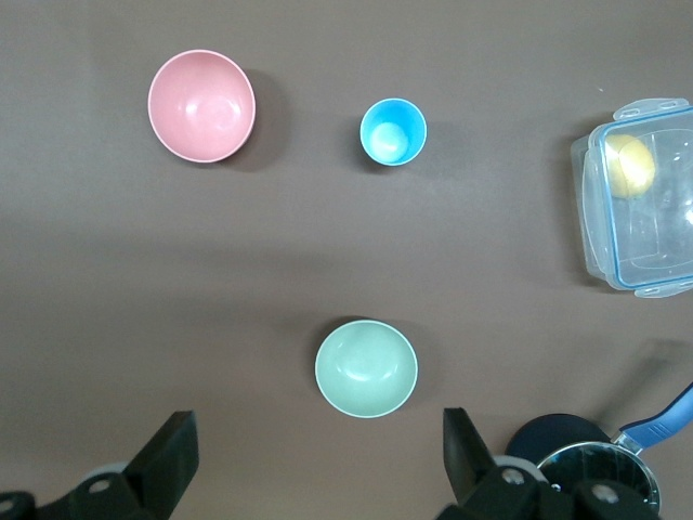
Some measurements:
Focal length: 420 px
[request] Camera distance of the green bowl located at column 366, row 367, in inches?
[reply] 23.6
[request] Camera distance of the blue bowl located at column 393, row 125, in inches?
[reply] 21.7
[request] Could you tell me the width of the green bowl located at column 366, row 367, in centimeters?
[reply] 13.4
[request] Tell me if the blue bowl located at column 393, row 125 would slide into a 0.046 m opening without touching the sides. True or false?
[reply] False
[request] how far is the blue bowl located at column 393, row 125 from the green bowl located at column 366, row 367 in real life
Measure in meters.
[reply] 0.337
